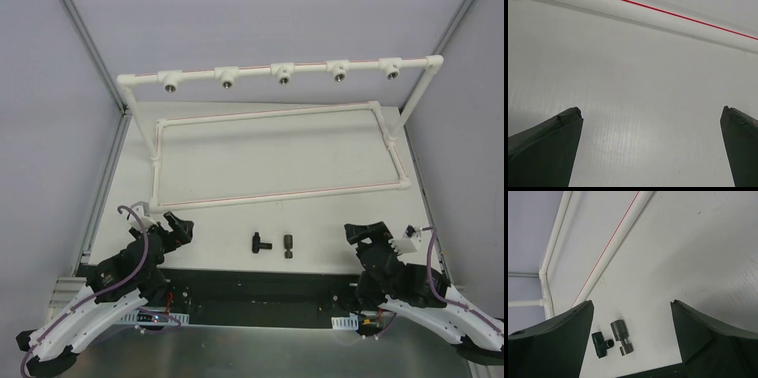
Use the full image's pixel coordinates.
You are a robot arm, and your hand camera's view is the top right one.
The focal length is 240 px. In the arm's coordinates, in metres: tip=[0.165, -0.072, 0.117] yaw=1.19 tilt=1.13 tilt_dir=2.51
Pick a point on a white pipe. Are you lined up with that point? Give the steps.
White pipe: at (690, 23)
Going straight down, the gripper lands at: (599, 120)
Gap right in the image ≈ 0.104 m
Gap up in the image ≈ 0.122 m
Image right, in the arm's axes = (cos(yaw), sin(yaw)) = (cos(1.19), sin(1.19)) = (0.372, 0.928)
Image up, in the arm's axes = (-sin(yaw), cos(yaw)) = (-0.928, 0.372)
Move = gap right × image right + gap up × image up = 0.104 × (0.372, 0.928) + 0.122 × (-0.928, 0.372) = (-0.075, 0.142) m
Target = tip + move = (0.165, -0.072) + (-0.075, 0.142) = (0.090, 0.070) m
Distance to move = √((-0.075)² + 0.142²) = 0.161 m
Lined up (within 0.02 m)? 0.161 ≥ 0.02, so no
